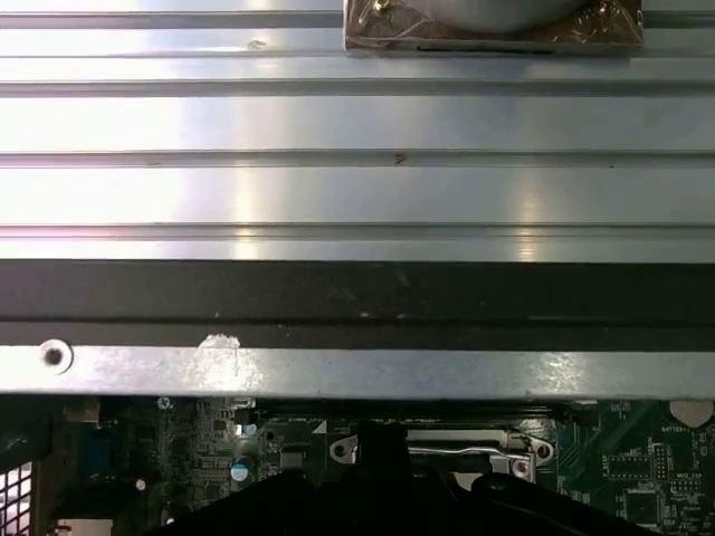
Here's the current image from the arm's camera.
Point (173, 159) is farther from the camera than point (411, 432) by 4.0 cm.
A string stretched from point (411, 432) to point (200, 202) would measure 16.1 cm.
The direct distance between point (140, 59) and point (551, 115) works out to 23.0 cm.
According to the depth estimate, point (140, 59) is 24.3 cm from the camera.
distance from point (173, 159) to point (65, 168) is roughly 6.0 cm
